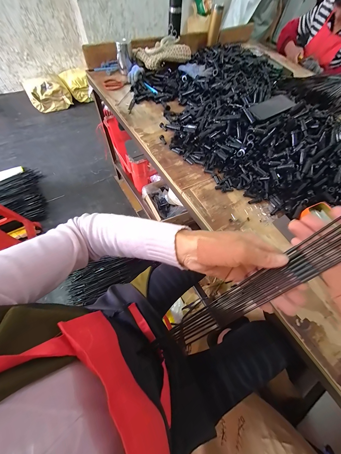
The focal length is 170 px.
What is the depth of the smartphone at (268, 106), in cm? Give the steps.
Edges: (252, 116), (289, 98)
Actual span across the line of sight ≈ 14.4 cm
Apparent span = √((289 − 252)² + (116 − 98)²) = 41 px
Distance = focal length × actual span / apparent span = 170 × 14.4 / 41 = 59.7 cm
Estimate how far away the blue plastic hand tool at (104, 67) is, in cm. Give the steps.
Edges: (89, 70), (117, 64)
Actual span across the line of sight ≈ 14.8 cm
Apparent span = √((117 − 89)² + (70 − 64)²) = 29 px
Distance = focal length × actual span / apparent span = 170 × 14.8 / 29 = 86.8 cm
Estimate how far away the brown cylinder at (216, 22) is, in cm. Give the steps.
Edges: (218, 4), (210, 46)
Actual span across the line of sight ≈ 24.1 cm
Apparent span = √((218 − 210)² + (46 − 4)²) = 43 px
Distance = focal length × actual span / apparent span = 170 × 24.1 / 43 = 95.3 cm
